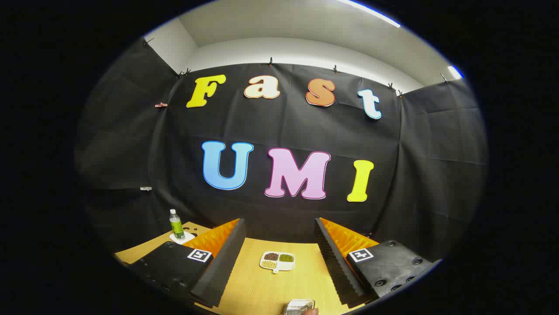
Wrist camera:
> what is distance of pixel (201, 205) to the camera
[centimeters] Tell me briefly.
The range from the camera to pixel (201, 205) is 79.9 centimeters.
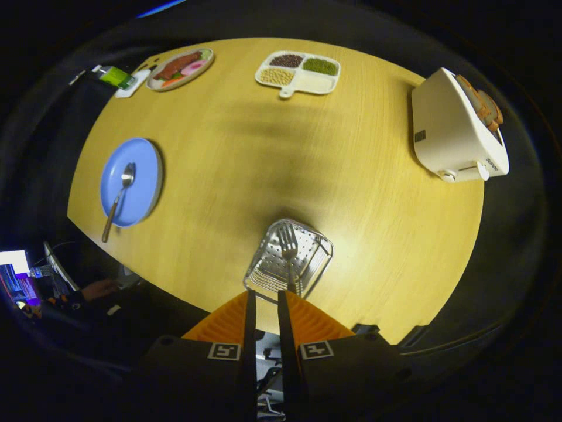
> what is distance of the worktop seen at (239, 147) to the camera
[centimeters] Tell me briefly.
The range from the camera to the worktop seen at (239, 147) is 30.4 centimeters.
